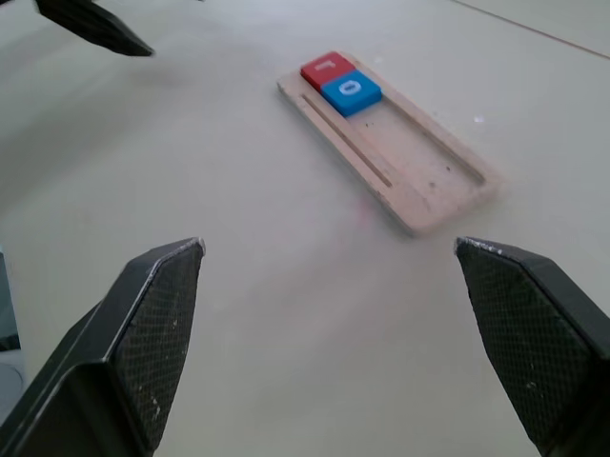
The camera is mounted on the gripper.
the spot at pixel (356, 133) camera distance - 23.3 cm
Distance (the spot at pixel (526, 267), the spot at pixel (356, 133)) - 17.4 cm
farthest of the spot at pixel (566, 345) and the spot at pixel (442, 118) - the spot at pixel (442, 118)
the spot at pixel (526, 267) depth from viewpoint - 7.3 cm
